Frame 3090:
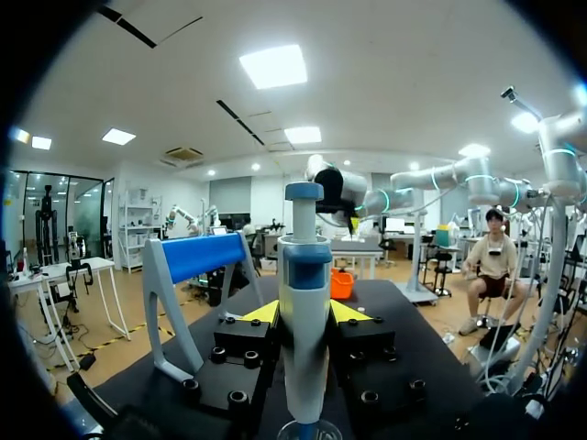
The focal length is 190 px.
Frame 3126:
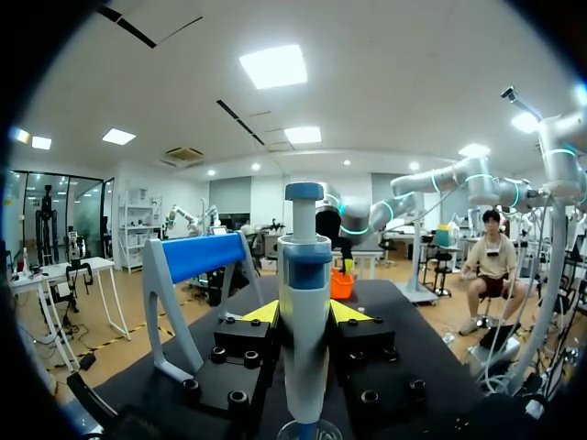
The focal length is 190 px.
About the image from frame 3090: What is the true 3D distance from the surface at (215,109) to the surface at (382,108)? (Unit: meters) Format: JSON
{"estimate_m": 2.33}

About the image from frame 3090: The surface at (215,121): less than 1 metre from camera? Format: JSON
{"estimate": false}

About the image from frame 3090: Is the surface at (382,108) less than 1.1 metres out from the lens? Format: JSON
{"estimate": false}

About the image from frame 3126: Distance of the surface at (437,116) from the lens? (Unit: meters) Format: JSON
{"estimate_m": 2.03}

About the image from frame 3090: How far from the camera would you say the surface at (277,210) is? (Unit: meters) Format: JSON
{"estimate_m": 5.71}

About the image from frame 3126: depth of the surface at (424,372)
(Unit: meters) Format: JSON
{"estimate_m": 0.25}

